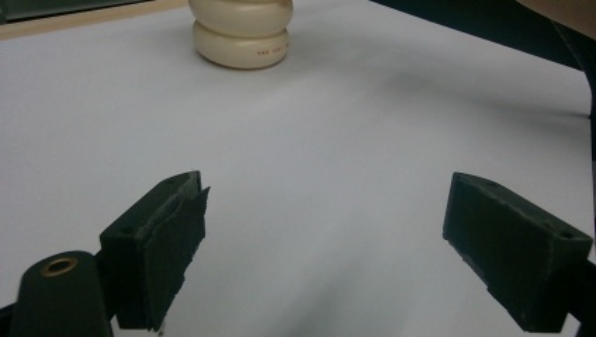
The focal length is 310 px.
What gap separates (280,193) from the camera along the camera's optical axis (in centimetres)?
20.6

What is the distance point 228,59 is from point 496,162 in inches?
10.49

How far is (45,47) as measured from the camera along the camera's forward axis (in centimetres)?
29.2

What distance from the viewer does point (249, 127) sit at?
0.821 ft

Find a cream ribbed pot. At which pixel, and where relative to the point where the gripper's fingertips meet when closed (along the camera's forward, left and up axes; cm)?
[242,32], offset (17.0, 6.2, 13.4)

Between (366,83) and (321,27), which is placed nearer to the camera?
(366,83)

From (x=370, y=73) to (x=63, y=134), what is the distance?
0.298 meters

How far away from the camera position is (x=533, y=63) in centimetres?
45.4

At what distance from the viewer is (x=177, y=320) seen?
14.1 centimetres

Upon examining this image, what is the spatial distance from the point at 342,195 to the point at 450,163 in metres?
0.109

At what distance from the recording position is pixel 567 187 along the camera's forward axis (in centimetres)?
25.6

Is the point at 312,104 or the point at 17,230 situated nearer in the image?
the point at 17,230

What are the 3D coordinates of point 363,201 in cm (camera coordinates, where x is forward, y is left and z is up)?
(21.1, -4.5, -2.3)

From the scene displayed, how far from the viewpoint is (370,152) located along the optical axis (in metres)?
0.251

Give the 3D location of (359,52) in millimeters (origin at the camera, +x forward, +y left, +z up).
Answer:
(389, -78, 148)

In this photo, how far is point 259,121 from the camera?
25.8cm

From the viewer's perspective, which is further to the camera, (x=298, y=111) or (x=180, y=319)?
(x=298, y=111)

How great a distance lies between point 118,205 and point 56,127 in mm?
94
